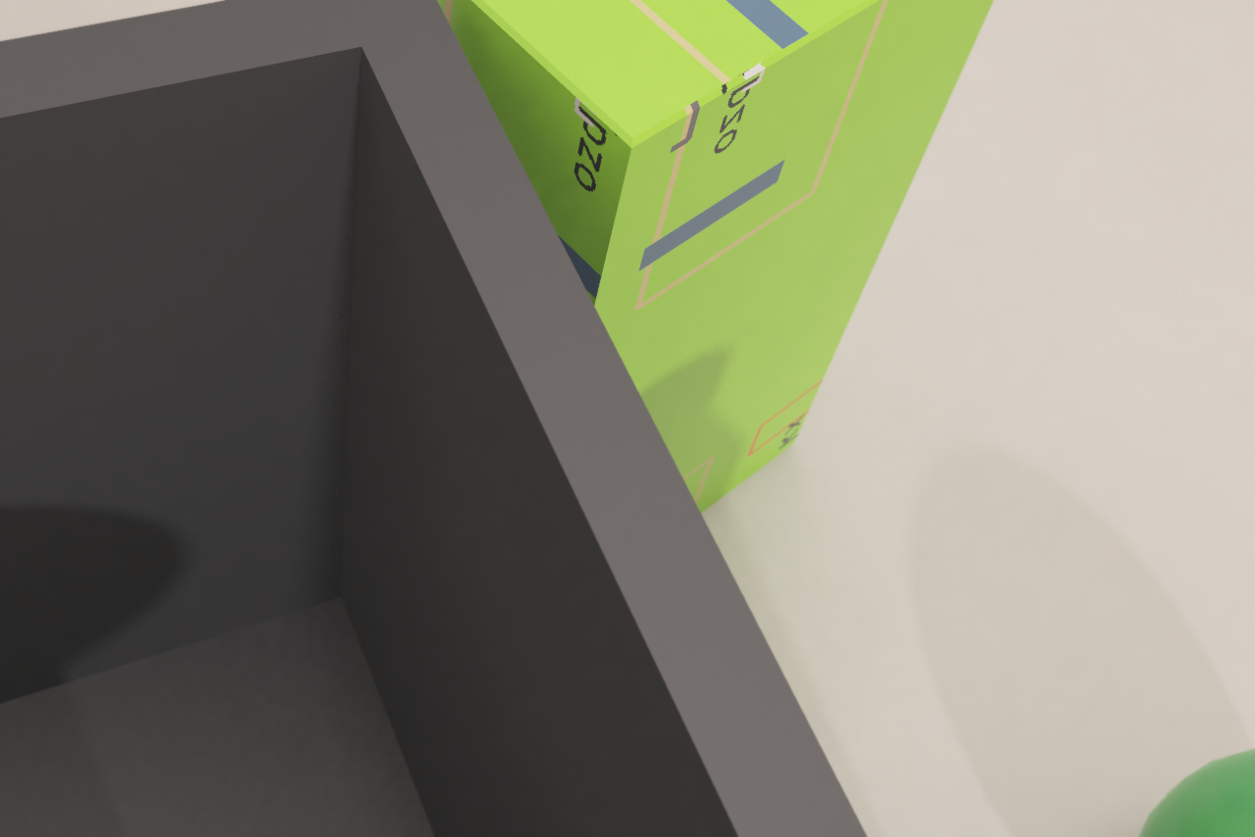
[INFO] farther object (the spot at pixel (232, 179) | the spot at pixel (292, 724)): the spot at pixel (292, 724)
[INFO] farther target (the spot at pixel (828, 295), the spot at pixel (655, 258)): the spot at pixel (828, 295)
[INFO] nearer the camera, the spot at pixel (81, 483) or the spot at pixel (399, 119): the spot at pixel (399, 119)
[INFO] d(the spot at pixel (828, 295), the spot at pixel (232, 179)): 14 cm
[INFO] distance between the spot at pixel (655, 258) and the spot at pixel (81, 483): 11 cm
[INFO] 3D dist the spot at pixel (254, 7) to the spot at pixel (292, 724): 17 cm
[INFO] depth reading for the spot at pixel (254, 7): 23 cm
